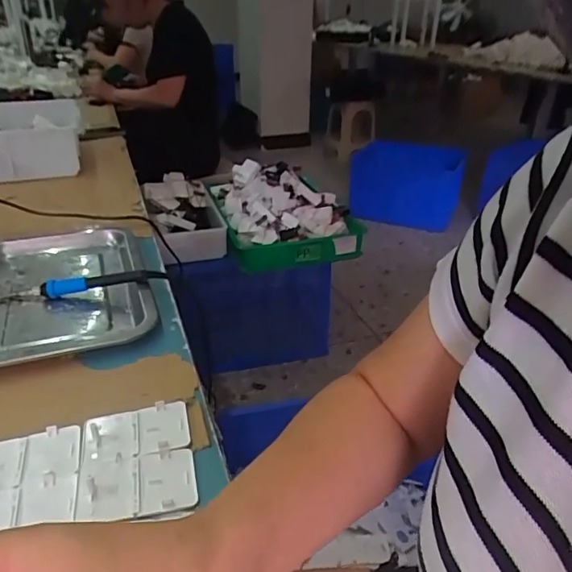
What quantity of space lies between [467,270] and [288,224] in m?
1.291

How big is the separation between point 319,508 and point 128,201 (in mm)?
781

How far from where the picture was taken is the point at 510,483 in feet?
0.718

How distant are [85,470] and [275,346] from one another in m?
1.453

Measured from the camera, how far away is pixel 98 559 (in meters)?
0.181

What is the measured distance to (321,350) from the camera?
6.429 ft

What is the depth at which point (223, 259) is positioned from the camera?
1534 mm

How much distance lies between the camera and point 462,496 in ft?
0.775

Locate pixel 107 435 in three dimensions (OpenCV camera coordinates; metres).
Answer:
(-0.152, 0.127, 0.413)

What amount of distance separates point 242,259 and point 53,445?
3.706ft

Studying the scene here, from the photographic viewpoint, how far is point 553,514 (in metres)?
0.205

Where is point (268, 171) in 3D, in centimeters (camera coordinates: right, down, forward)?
(-6.3, -41.6, 176.1)

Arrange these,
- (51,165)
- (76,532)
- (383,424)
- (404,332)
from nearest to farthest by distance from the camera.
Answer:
(76,532)
(383,424)
(404,332)
(51,165)

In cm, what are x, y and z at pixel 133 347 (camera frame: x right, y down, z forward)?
(-16.0, 6.5, 50.9)

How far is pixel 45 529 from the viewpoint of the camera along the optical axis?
19.7cm

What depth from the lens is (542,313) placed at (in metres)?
0.227

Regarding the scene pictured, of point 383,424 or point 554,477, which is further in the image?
point 383,424

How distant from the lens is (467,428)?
0.247 metres

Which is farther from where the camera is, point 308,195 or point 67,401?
point 308,195

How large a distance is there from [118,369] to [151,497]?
0.178 m

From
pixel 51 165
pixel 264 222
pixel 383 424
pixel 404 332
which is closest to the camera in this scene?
pixel 383 424

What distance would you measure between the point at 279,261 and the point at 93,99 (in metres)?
1.129
